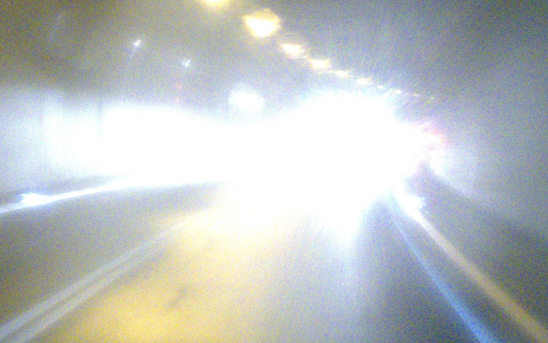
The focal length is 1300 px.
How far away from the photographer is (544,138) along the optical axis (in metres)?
18.1

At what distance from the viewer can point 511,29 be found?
2119cm

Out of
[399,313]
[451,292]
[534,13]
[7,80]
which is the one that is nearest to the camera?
[399,313]

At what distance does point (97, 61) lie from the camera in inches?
1489

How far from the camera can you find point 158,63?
46.0 meters

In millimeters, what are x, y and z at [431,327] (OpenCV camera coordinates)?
(1242, 1224, 10264)

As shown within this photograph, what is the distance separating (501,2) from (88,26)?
16.3m

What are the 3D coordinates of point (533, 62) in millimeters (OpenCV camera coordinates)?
(3864, -1606, 19283)

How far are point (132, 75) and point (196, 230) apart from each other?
23135mm

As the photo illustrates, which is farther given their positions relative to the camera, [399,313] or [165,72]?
[165,72]

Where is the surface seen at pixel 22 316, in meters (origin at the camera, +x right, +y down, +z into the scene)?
(-2.04, 1.17, 10.63)

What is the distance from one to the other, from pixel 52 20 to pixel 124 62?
371 inches

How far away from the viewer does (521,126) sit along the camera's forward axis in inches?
812

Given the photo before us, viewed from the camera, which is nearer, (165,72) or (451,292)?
(451,292)

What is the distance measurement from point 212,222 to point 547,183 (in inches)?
267

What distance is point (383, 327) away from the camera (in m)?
10.4

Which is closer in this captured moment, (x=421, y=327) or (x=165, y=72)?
(x=421, y=327)

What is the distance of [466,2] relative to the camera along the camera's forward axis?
25.9m

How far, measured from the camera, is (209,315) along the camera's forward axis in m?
11.0

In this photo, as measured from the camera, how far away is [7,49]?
2872cm

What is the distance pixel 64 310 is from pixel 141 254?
198 inches

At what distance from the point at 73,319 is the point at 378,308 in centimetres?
265

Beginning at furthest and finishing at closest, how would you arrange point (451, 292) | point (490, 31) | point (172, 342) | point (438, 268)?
1. point (490, 31)
2. point (438, 268)
3. point (451, 292)
4. point (172, 342)
